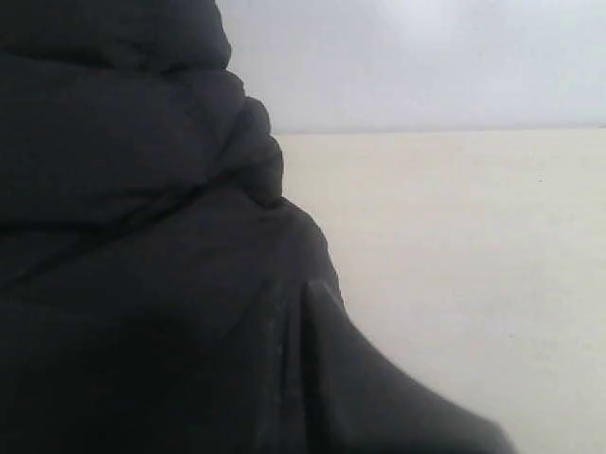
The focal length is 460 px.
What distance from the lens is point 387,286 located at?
411 millimetres

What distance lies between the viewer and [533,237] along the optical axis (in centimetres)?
45.9

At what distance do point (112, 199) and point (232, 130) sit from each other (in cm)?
6.1

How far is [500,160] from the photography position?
59.6 centimetres

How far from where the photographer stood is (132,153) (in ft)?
0.467

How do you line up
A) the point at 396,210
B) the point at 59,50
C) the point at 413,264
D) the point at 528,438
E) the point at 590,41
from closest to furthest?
the point at 59,50 → the point at 528,438 → the point at 413,264 → the point at 396,210 → the point at 590,41

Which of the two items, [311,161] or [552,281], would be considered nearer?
[552,281]

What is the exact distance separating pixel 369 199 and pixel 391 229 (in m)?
0.061

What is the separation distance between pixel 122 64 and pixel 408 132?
561 millimetres

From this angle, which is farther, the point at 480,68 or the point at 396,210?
the point at 480,68

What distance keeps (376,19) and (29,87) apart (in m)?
0.530

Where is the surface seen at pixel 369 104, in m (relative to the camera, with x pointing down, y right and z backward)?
(-0.141, 0.095, -0.647)

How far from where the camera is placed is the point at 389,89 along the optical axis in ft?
2.085

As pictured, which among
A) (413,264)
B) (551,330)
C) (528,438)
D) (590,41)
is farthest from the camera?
(590,41)

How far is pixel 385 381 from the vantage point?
0.233 ft

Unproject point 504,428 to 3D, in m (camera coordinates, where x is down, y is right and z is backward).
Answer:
(0.141, 0.128, -0.296)

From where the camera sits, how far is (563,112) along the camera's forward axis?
65.3cm

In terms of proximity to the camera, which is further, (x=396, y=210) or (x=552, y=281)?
(x=396, y=210)

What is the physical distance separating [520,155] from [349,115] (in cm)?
22.8

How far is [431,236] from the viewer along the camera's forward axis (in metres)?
0.468

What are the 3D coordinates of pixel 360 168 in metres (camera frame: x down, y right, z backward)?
(-0.047, 0.075, -0.591)

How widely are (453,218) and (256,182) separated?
35.1 centimetres

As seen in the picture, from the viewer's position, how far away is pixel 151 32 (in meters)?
0.166
